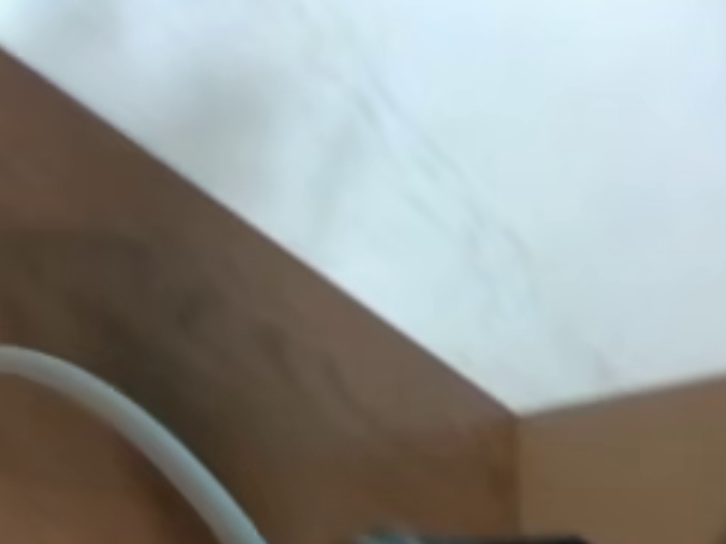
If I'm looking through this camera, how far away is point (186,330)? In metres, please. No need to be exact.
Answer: Around 0.61 metres.
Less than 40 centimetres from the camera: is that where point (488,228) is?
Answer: no
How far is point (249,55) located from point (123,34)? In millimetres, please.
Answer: That's roughly 67 millimetres.
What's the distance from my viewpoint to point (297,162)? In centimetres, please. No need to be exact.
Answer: 62 centimetres from the camera.
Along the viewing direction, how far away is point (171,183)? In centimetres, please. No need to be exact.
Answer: 63 centimetres from the camera.
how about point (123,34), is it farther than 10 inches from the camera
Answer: yes
